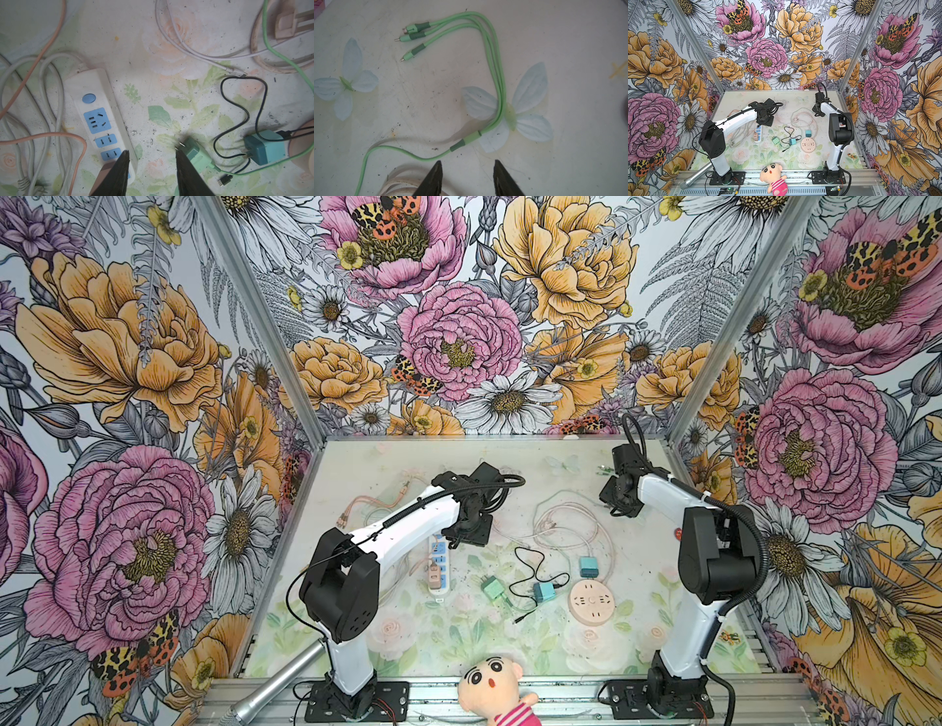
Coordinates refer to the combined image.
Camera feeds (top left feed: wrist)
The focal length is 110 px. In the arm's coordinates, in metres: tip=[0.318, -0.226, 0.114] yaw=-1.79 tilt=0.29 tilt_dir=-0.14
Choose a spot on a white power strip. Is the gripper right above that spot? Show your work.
White power strip: pixel (100, 122)
Spot straight below the gripper: (153, 114)
Offset right in the picture ≈ -0.081 m
Offset up in the picture ≈ -0.002 m
Picture right, in the arm's axes = (cos(yaw), sin(yaw)) = (cos(-1.79), sin(-1.79)) = (-0.217, -0.976)
Picture up, in the arm's axes = (-sin(yaw), cos(yaw)) = (0.976, -0.217)
Move = offset right × picture right + offset up × picture up = -0.081 × (-0.217, -0.976) + (-0.002) × (0.976, -0.217) = (0.016, 0.079) m
Goal = tip + move = (0.318, -0.226) + (0.016, 0.079) = (0.334, -0.147) m
Distance to move = √(0.016² + 0.079²) = 0.081 m
Lined up (within 0.02 m)? 0.081 ≥ 0.02, so no
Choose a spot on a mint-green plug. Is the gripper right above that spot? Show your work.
Mint-green plug: pixel (195, 156)
Spot straight below the gripper: (153, 114)
Offset right in the picture ≈ 0.069 m
Offset up in the picture ≈ -0.058 m
Picture right, in the arm's axes = (cos(yaw), sin(yaw)) = (cos(-1.79), sin(-1.79)) = (-0.217, -0.976)
Picture up, in the arm's axes = (-sin(yaw), cos(yaw)) = (0.976, -0.217)
Move = offset right × picture right + offset up × picture up = 0.069 × (-0.217, -0.976) + (-0.058) × (0.976, -0.217) = (-0.072, -0.055) m
Goal = tip + move = (0.318, -0.226) + (-0.072, -0.055) = (0.246, -0.281) m
Distance to move = √((-0.072)² + (-0.055)²) = 0.091 m
Lined up (within 0.02 m)? 0.091 ≥ 0.02, so no
